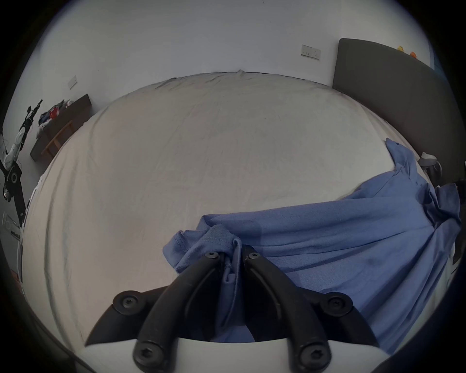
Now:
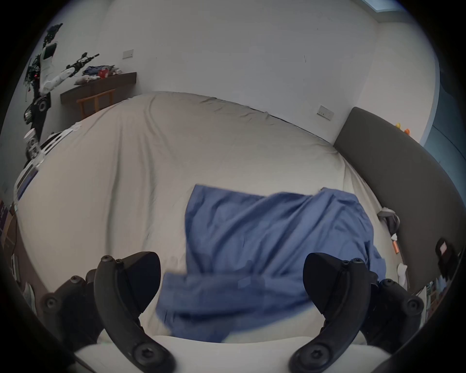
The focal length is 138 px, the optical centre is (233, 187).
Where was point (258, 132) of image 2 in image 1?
[230, 90]
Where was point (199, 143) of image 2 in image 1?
[131, 140]
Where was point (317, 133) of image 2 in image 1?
[309, 78]
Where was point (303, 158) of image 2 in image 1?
[309, 104]
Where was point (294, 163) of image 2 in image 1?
[299, 113]
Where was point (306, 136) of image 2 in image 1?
[298, 82]
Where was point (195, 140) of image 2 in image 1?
[127, 137]
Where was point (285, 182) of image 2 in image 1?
[300, 152]
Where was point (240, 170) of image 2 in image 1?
[194, 161]
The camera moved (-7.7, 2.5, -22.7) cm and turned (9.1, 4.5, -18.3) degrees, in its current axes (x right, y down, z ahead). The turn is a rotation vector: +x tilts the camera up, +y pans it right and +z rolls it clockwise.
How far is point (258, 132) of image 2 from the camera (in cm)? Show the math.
Same point in image 1: (230, 90)
Lens distortion: too large to triangulate
Depth by eye: about 67.9 cm
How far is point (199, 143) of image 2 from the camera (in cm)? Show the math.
Same point in image 1: (131, 140)
Lens distortion: too large to triangulate
Depth by eye: about 45.2 cm
